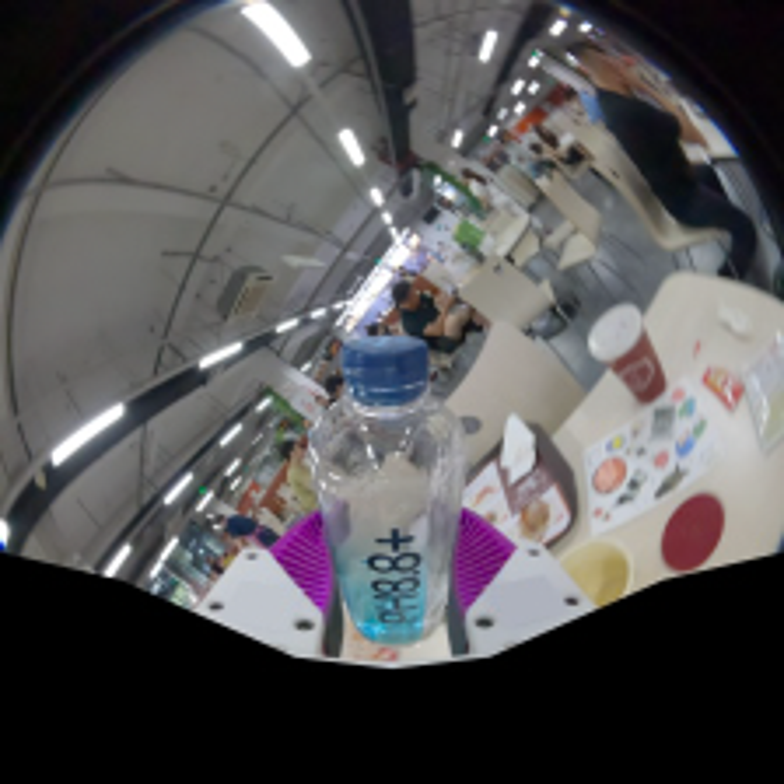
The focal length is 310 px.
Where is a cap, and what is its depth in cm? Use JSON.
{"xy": [379, 372], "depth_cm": 8.9}
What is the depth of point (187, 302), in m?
3.24
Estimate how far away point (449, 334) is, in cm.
231.5
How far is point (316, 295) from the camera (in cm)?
748.4
